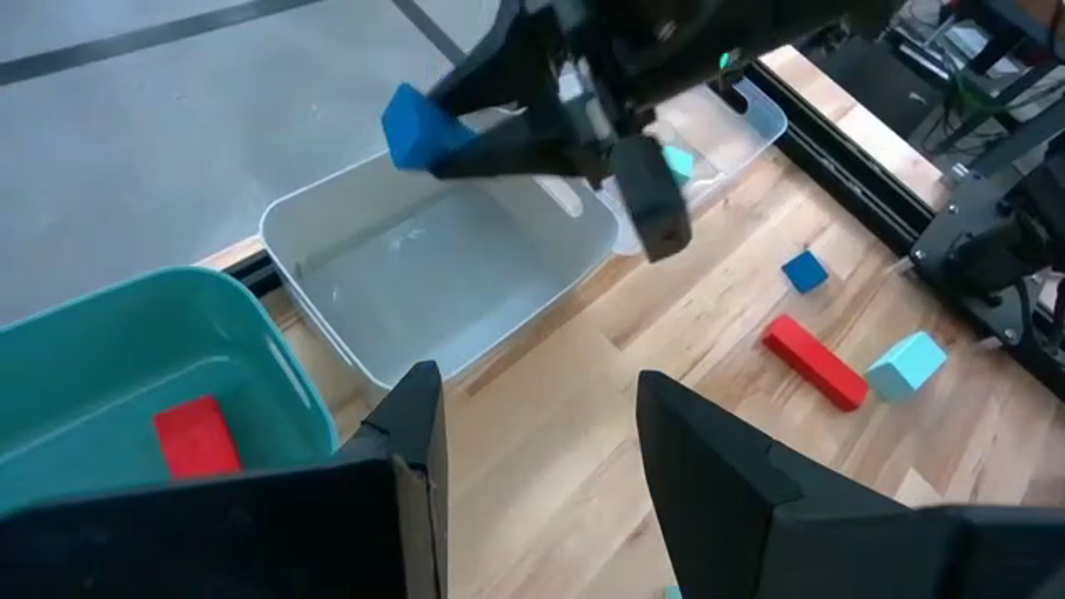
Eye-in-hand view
(1) Which vertical line of a 3x3 composition grid lies farther from the teal plastic bin at pixel [168, 340]: left or right?
Solution: right
(2) Sweeping across the picture rightward, which of the blue block at pixel [426, 133] or the red rectangular block at pixel [789, 340] gets touched first?
Solution: the blue block
(3) Would the claim 'the blue block at pixel [426, 133] sits to the left of the red rectangular block at pixel [789, 340] from the camera's view' be accurate?
Solution: yes
(4) If the two objects were slid sideways until they lined up along the camera's line of sight, which would block the other from view, the blue block at pixel [426, 133] or the red rectangular block at pixel [789, 340]?
Solution: the blue block
(5) With a gradient filter shading the upper part of the frame, which of the red rectangular block at pixel [789, 340] or the blue block at pixel [426, 133] receives heavier shading?
Solution: the blue block
(6) Treated as a south-up map, would the blue block at pixel [426, 133] lie to the south of the red rectangular block at pixel [789, 340]?
Solution: yes
